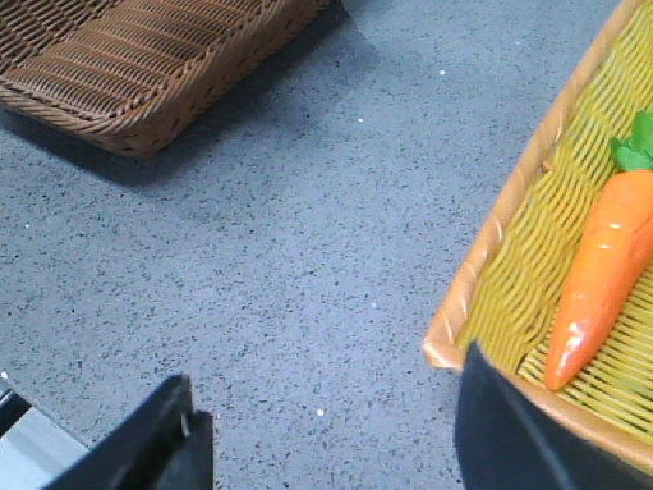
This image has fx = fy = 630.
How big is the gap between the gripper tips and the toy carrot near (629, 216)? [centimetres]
Approximately 27.6 centimetres.
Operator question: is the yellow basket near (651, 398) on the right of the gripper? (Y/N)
Y
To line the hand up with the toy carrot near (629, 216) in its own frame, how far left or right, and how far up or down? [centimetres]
In the tool frame, pointing the fingers straight at the toy carrot near (629, 216) calls for a shift of 16.1 centimetres to the right and 3.3 centimetres down.
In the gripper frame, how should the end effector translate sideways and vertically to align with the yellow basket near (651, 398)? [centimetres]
Move the gripper 15.6 centimetres to the right and 10.6 centimetres down.
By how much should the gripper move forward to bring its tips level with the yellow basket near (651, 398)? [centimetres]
16.3 centimetres along the approach axis.
